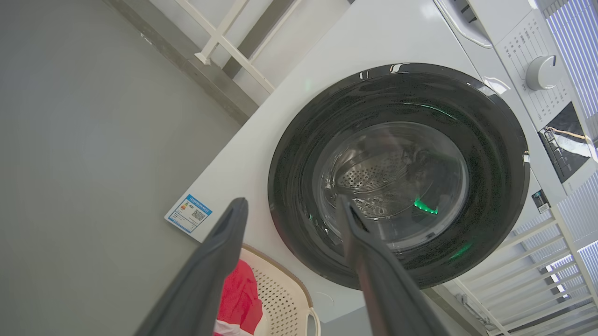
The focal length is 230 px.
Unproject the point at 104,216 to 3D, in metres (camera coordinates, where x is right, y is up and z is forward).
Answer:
(-0.378, -0.108, 0.447)

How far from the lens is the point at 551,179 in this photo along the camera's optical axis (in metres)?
0.429

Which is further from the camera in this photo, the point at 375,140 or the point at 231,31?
the point at 231,31

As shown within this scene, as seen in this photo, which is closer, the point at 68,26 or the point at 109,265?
the point at 109,265

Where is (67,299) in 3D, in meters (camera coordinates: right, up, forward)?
(-0.358, -0.215, 0.341)

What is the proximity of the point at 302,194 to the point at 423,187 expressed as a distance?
25.4cm

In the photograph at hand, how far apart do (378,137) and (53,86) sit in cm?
72.4

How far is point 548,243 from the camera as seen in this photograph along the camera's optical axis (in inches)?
48.29

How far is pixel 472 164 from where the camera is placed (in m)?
0.398

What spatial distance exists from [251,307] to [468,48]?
23.87 inches

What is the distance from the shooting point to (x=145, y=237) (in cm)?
48.3

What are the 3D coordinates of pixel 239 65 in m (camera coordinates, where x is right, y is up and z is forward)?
(-0.263, 0.446, 1.060)

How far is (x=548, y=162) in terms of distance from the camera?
1.355 ft

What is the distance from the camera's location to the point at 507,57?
1.110 feet

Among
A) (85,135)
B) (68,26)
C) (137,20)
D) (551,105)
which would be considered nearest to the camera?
(551,105)

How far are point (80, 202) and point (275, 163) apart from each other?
0.380m

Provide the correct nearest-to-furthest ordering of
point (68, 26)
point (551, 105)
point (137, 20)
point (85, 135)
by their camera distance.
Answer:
point (551, 105) → point (85, 135) → point (68, 26) → point (137, 20)

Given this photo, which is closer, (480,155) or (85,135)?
(480,155)

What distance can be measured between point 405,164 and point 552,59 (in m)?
0.273

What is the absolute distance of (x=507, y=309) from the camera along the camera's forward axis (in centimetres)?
149.5

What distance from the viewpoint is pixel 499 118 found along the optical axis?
334mm

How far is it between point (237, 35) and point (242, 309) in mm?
1012

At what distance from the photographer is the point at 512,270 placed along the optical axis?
1.382 m
